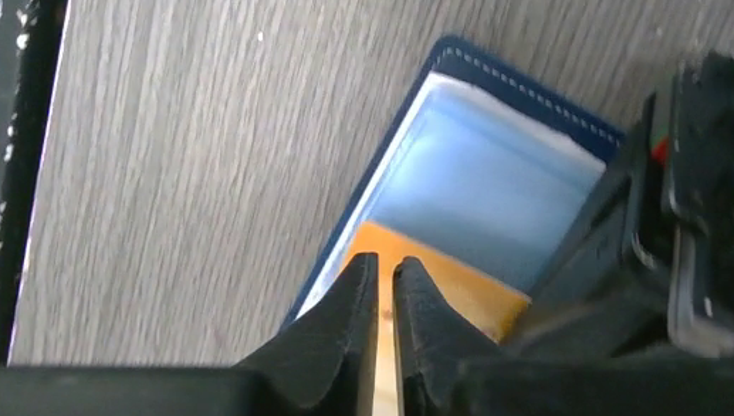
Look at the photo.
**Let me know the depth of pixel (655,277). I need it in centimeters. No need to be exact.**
11

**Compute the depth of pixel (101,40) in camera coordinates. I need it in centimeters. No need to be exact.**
19

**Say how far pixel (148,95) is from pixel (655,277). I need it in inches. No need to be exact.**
6

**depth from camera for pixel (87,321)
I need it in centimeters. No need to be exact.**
21

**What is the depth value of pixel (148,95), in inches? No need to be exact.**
7

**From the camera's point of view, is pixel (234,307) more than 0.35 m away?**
No.

